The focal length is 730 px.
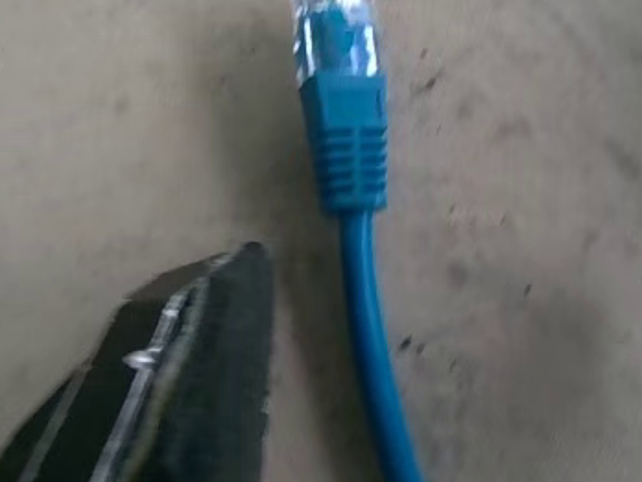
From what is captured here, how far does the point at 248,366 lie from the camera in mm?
89

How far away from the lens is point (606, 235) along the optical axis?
0.12m

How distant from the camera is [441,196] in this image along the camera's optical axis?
0.381 feet

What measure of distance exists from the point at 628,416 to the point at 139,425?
0.243ft

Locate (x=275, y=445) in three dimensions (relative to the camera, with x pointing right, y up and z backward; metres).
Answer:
(-0.006, -0.028, -0.103)

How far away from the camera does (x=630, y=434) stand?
10.4 cm

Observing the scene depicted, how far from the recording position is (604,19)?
0.13m

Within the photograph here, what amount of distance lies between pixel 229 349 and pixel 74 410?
2.0 centimetres

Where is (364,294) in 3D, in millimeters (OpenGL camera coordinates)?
(6, -8, -105)

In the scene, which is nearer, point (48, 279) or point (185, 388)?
point (185, 388)

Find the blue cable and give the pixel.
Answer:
[349,152]

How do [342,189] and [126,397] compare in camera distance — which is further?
[342,189]

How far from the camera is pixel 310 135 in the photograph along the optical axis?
0.10 metres

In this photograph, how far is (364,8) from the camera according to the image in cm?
10.6

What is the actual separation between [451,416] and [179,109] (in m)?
0.06

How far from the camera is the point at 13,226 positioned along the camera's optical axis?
11.5 cm
